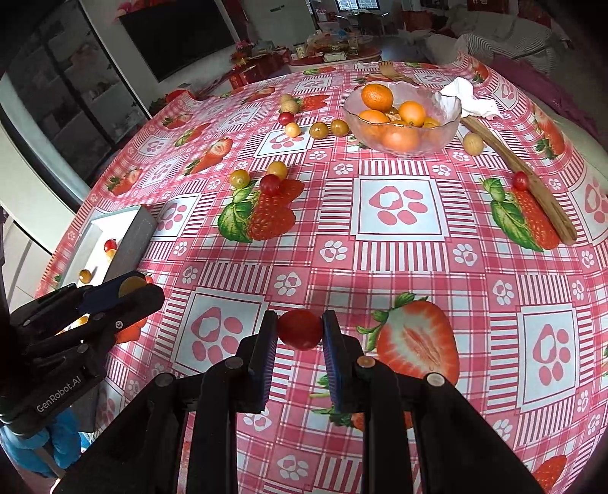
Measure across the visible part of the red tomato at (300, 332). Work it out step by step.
True size ≈ 2.2 cm
Opposite edges: (300, 308), (300, 350)
Apparent size = 350 - 308 = 42 px
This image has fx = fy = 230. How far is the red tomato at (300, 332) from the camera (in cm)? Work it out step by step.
Depth = focal length * true size / apparent size = 230 * 2.2 / 42 = 12.0 cm
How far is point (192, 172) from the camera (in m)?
0.299
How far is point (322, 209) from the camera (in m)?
0.190
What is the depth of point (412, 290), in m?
0.135
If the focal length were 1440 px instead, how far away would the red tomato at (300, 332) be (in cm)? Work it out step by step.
Depth = focal length * true size / apparent size = 1440 * 2.2 / 42 = 75.4 cm
